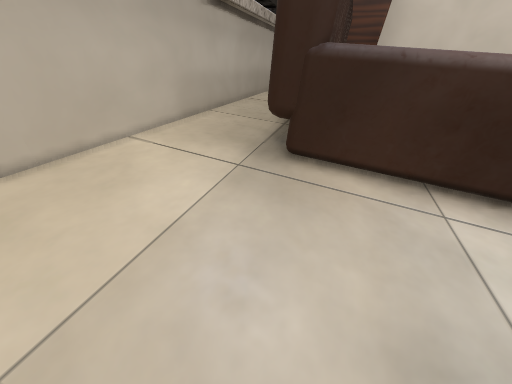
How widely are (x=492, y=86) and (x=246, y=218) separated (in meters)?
0.674

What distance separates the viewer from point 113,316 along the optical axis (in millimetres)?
274

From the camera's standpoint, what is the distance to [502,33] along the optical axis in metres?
1.706

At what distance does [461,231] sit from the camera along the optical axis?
47.8 cm

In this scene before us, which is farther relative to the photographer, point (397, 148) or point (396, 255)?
point (397, 148)

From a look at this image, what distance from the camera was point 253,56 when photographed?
165.1 centimetres

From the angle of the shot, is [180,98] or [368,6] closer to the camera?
[180,98]

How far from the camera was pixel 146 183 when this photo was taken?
0.546 meters

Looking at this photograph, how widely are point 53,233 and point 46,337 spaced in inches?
8.32

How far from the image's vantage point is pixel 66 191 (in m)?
0.491

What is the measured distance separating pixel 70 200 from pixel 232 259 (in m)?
0.418

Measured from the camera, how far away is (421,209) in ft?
1.776

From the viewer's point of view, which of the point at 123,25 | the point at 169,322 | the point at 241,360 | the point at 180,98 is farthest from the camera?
the point at 180,98

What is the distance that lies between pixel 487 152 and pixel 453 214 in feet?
0.653

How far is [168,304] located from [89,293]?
121 millimetres

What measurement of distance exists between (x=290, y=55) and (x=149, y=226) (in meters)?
0.619

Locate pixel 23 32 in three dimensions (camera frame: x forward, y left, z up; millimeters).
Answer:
(486, 570, 391)

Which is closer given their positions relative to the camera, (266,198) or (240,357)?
(240,357)

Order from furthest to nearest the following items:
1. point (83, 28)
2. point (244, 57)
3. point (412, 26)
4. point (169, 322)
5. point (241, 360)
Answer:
point (412, 26), point (244, 57), point (83, 28), point (169, 322), point (241, 360)

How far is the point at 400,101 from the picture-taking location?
559 millimetres

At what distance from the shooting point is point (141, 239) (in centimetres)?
38.7

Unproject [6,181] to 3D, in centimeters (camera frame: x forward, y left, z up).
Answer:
(50.6, 63.7, 2.7)

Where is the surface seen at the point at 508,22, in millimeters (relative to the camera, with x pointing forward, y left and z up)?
(1667, -2124, 1426)
